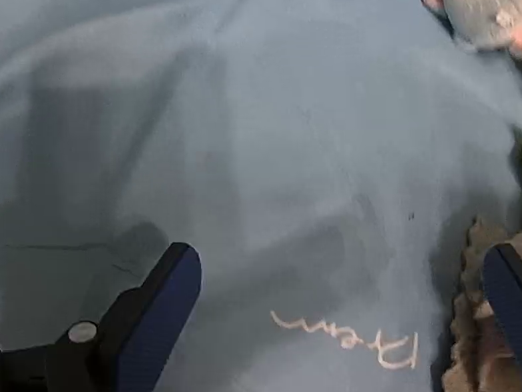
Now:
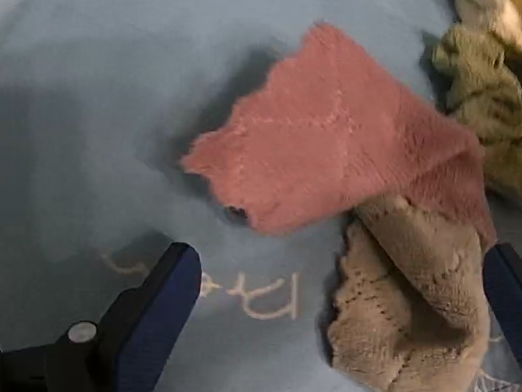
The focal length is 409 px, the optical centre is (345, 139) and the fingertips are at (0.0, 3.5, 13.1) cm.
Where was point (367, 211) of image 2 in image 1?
[475, 286]
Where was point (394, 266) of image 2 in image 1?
[490, 330]
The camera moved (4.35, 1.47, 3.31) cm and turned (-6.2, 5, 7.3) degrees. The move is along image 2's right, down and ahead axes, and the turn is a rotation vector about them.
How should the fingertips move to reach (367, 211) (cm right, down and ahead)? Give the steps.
Match in image 1: (475, 286)
Lens distortion: too large to triangulate
Depth by eye ~ 15.4 cm
Right of the camera = (x - centre x) * depth / focal length = (367 - 345) * 15.4 / 409 = 0.8 cm
Down from the camera = (y - centre y) * depth / focal length = (211 - 139) * 15.4 / 409 = 2.7 cm
Offset = (right, down, depth) - fingertips = (0.8, 2.7, 15.4) - (0.0, 3.5, 13.1) = (0.8, -0.8, 2.3) cm
Between the fingers? no
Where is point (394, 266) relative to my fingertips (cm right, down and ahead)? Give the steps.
Match in image 1: (490, 330)
Lens distortion: too large to triangulate
Depth by eye ~ 14.9 cm
Right of the camera ~ 1.9 cm
Down from the camera ~ 4.8 cm
Offset = (right, down, depth) - fingertips = (1.9, 4.8, 14.9) - (0.0, 3.5, 13.1) = (1.9, 1.3, 1.8) cm
Between the fingers? maybe
